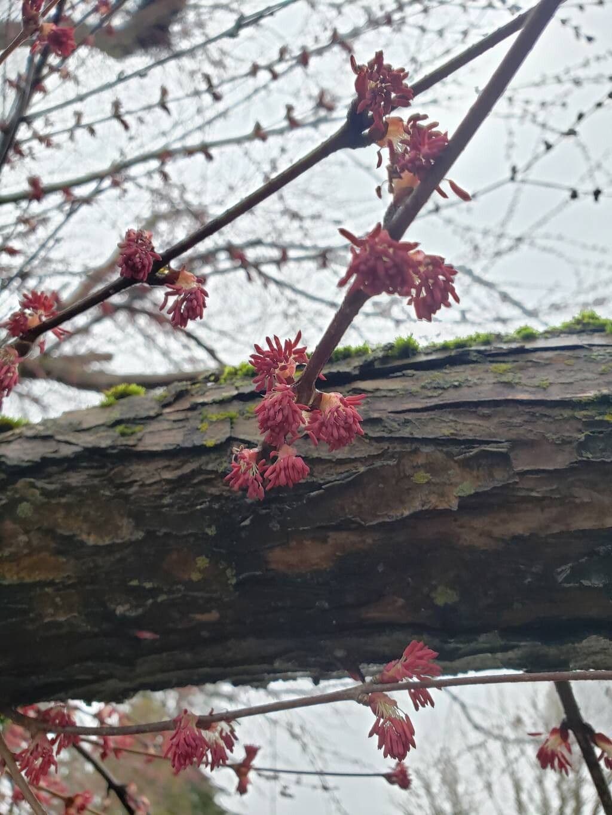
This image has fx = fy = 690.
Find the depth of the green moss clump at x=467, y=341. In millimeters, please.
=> 251 millimeters
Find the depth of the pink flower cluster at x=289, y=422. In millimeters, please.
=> 164 millimeters
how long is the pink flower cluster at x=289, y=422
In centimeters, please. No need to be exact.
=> 4 centimeters
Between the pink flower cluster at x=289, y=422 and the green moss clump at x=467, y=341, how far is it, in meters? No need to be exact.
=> 0.11 meters
